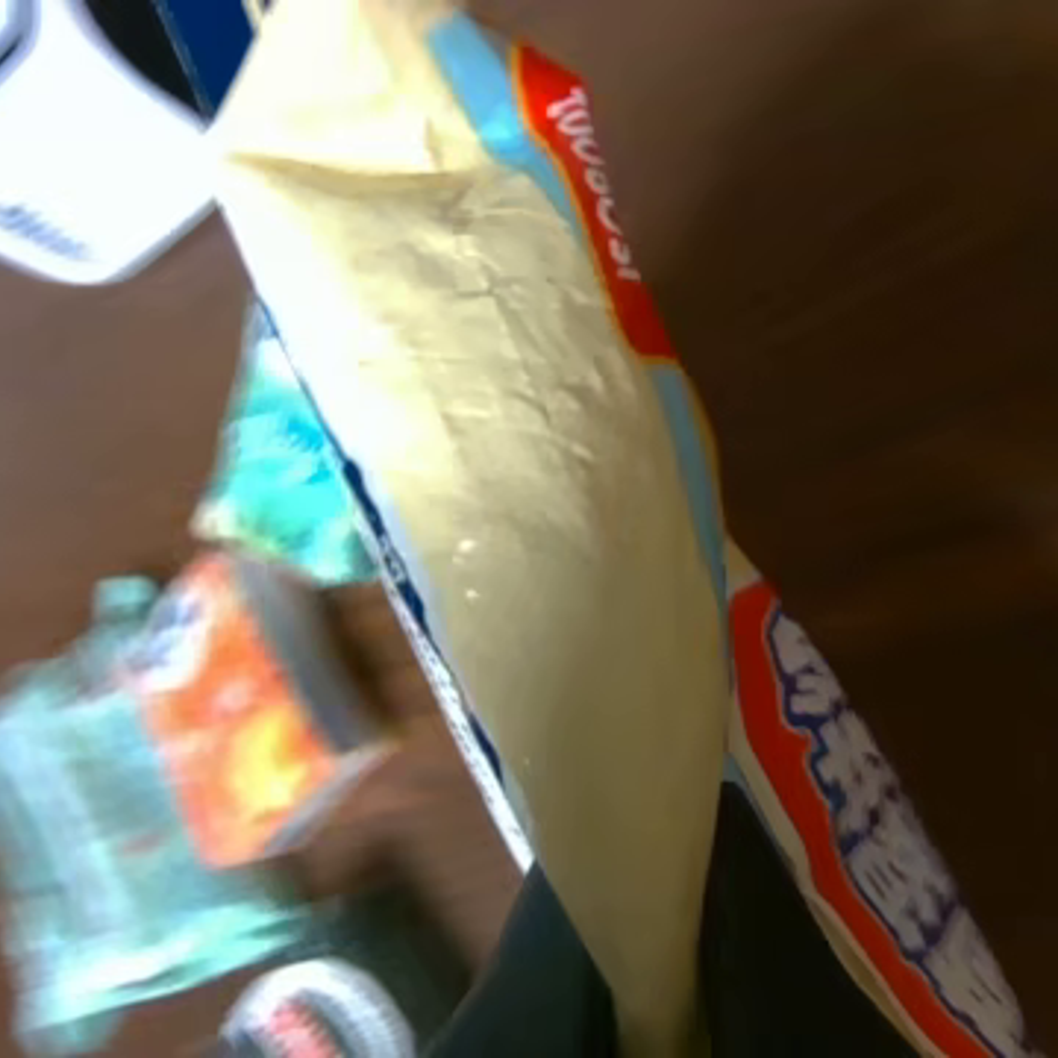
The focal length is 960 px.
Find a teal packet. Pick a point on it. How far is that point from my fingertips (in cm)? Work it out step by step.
Where the fingertips would meet: at (629, 875), depth ~ 9.5 cm
Teal packet: at (133, 924), depth ~ 25.7 cm
Forward = object depth - fingertip depth = 25.7 - 9.5 = 16.2 cm
Right of the fingertips ~ -13.5 cm
Down from the fingertips ~ 7.4 cm
Distance = sqrt(forward**2 + right**2 + down**2) = sqrt(16.2**2 + (-13.5)**2 + 7.4**2) = 22.3 cm
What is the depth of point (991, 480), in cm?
19.6
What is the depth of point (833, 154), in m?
0.218
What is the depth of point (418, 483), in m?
0.083
